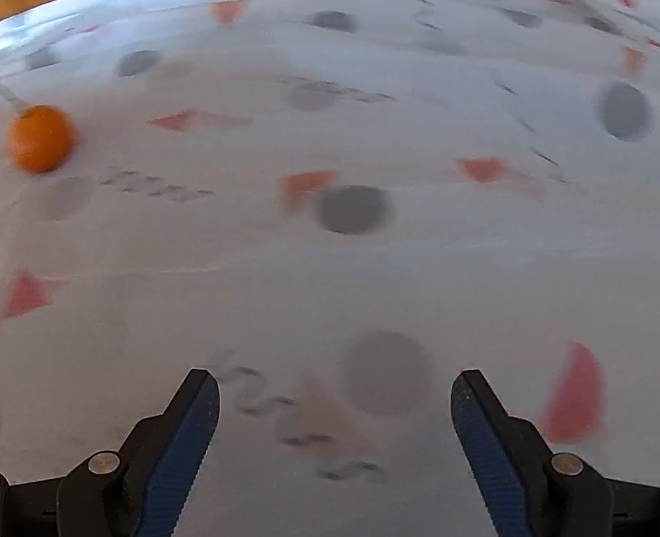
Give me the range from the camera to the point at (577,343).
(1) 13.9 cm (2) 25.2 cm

(1) 13.9 cm

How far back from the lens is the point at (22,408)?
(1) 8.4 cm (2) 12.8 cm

(2) 12.8 cm

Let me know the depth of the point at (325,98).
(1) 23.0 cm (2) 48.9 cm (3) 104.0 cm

(1) 23.0 cm

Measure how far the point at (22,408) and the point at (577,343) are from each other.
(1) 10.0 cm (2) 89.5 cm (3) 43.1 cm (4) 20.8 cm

(4) 20.8 cm

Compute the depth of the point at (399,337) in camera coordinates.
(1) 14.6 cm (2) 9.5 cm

(1) 14.6 cm

